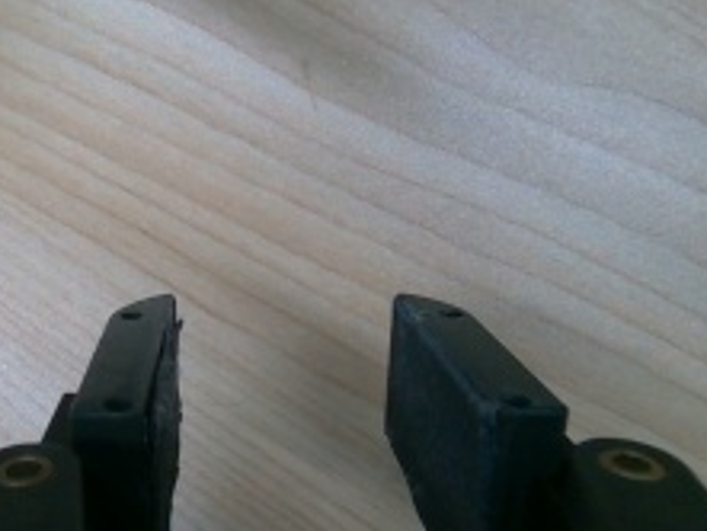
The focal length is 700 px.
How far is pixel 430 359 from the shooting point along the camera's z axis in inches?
3.31

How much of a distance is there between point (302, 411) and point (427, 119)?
0.189 feet

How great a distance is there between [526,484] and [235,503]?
67 millimetres

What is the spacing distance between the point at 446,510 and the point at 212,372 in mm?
57

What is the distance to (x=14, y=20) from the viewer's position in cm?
12.7

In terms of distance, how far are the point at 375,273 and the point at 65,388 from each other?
0.061m

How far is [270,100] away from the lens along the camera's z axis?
0.427 ft

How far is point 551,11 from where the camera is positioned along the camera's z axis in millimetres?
136

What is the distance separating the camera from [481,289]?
0.429ft

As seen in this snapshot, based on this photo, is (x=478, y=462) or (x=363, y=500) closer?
(x=478, y=462)

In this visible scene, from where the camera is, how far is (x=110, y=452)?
6.8 centimetres

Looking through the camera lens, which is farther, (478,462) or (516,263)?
(516,263)

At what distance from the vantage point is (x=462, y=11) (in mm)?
135

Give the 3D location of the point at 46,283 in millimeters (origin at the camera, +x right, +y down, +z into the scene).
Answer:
(-58, 3, 123)

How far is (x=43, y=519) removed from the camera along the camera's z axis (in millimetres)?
58

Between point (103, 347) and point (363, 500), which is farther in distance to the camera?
point (363, 500)

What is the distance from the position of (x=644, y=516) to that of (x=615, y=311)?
7.2cm

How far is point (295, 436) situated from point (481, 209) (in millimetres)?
53

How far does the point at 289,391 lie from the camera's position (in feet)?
0.413

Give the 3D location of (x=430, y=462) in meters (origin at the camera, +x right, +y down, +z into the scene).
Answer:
(0.009, 0.024, 0.086)

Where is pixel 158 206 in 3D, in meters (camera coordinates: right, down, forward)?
(-0.036, -0.011, 0.126)
